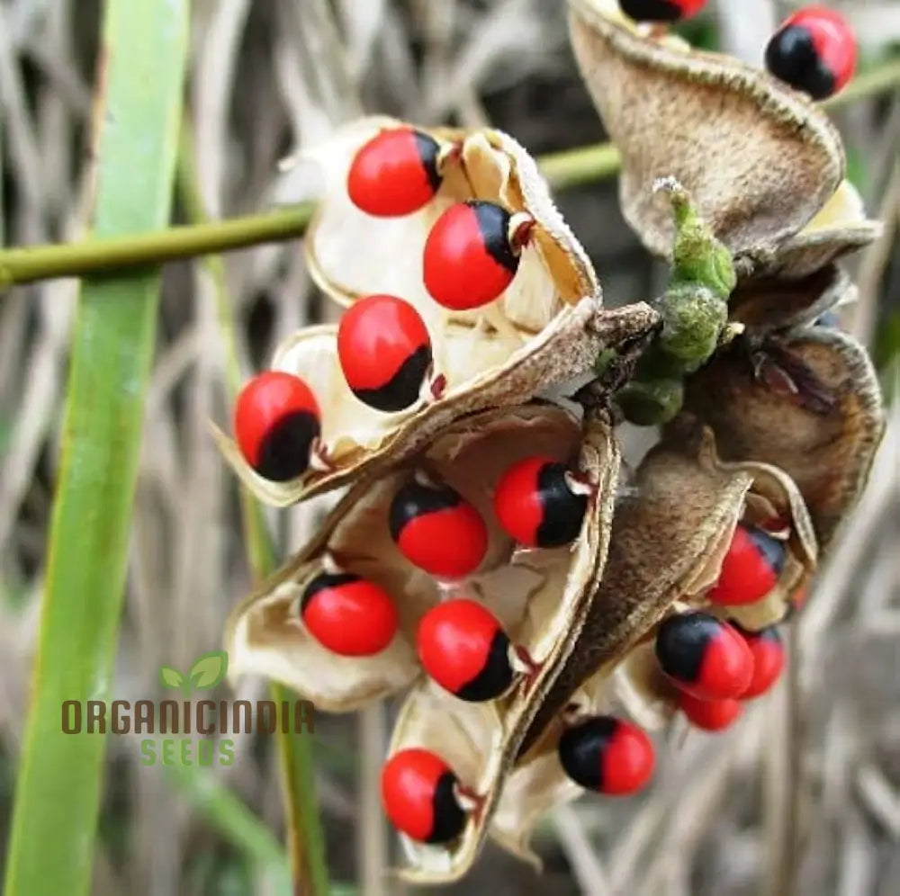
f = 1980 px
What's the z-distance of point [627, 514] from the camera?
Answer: Around 11.7 cm.
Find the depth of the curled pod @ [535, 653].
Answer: Around 11.3 cm.
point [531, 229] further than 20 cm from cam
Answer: No.
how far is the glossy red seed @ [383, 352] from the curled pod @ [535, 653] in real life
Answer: Around 1.9 cm.
